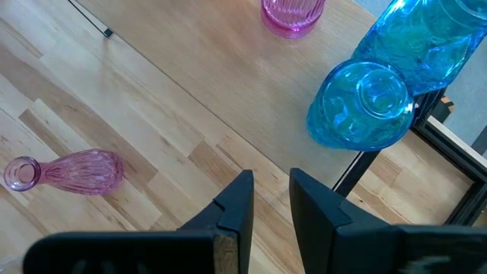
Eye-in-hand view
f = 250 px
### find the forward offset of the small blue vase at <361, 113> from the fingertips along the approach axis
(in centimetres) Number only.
6.2

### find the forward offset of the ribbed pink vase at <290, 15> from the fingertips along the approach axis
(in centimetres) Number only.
16.9

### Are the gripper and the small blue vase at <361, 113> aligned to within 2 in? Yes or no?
No

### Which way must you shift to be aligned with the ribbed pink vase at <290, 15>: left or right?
right

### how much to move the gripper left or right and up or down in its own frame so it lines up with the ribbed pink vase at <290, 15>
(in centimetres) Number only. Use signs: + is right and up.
[3.0, 8.2]

